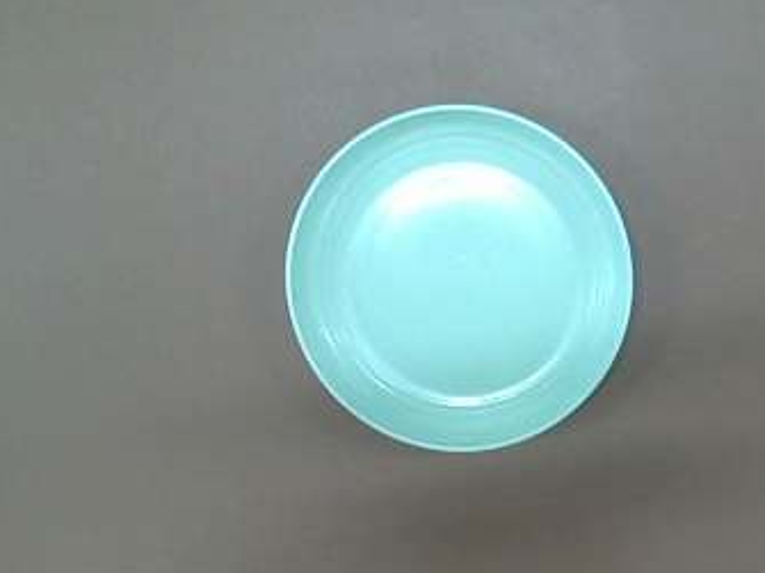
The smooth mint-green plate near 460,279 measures 0.20 m across.
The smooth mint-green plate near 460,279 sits 0.52 m from the camera.
